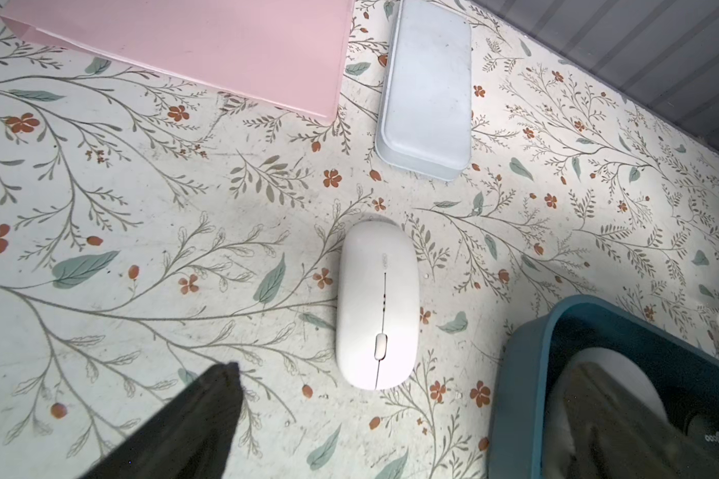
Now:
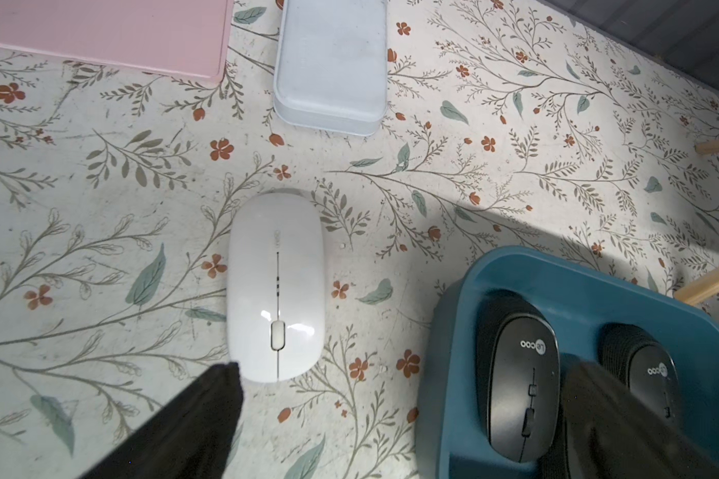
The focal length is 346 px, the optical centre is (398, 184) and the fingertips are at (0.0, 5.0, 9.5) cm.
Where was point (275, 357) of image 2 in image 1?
[376, 366]
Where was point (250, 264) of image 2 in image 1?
[360, 280]
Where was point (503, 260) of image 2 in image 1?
[580, 307]
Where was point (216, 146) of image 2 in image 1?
[328, 175]
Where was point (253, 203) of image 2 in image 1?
[359, 227]
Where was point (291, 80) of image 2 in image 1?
[395, 127]
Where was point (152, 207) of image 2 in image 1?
[277, 220]
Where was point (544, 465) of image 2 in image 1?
out of view
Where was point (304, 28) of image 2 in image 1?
[406, 84]
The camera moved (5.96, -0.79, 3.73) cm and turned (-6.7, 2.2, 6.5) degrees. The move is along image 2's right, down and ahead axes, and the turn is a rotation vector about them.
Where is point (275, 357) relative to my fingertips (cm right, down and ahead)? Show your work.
Match in image 1: (376, 366)
Lens distortion: small
Without the rotation = (376, 366) rotated by (6.7, -2.2, -6.5) degrees = (382, 319)
Shift in x = 382 − 275 = 107 px
Pixels from centre = 382 − 398 = -16 px
Depth = (focal length × move right − pixels from centre × move ahead) ÷ shift = (346 × 5.96 − (-16) × 3.73) ÷ 107 = (2062.16 − (-59.68)) ÷ 107 = 2121.84 ÷ 107 = 19.8 cm
Right of the camera ≈ -7.1 cm
Down from the camera ≈ 9.3 cm
From the fingertips = (right, down, depth) − fingertips = (-7.1, 9.3, 19.8) − (0.0, 5.0, 9.5) = (-7.1, 4.3, 10.3) cm
If I closed now, would that point be between the fingertips? no
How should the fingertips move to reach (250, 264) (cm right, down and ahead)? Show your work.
Match in image 1: (360, 280)
Lens distortion: small
Without the rotation = (360, 280) rotated by (6.7, -2.2, -6.5) degrees = (356, 242)
Shift in x = 356 − 250 = 106 px
Pixels from centre = 356 − 398 = -42 px
Depth = (focal length × move right − pixels from centre × move ahead) ÷ shift = (346 × 5.96 − (-42) × 3.73) ÷ 106 = (2062.16 − (-156.66)) ÷ 106 = 2218.82 ÷ 106 = 20.9 cm
Right of the camera ≈ -9.0 cm
Down from the camera ≈ 4.6 cm
From the fingertips = (right, down, depth) − fingertips = (-9.0, 4.6, 20.9) − (0.0, 5.0, 9.5) = (-9.0, -0.4, 11.4) cm
If I closed now, would that point be between the fingertips? no
